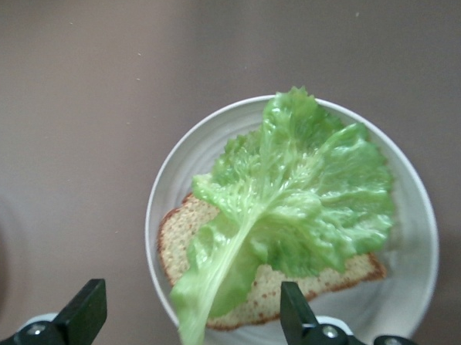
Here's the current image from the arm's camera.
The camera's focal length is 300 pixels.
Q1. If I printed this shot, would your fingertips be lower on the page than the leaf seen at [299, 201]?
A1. Yes.

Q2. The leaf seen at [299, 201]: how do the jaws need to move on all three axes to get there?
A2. Approximately 0.062 metres right, 0.043 metres up and 0.025 metres forward.

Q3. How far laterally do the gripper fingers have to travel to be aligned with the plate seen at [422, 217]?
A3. 0.133 metres right.

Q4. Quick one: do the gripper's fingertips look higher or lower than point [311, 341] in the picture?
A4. In the picture, the gripper's fingertips appear higher than point [311, 341].

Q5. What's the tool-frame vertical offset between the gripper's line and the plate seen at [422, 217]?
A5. Approximately 0.036 metres up.

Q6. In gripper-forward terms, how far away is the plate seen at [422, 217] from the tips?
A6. About 0.015 metres, forward only.

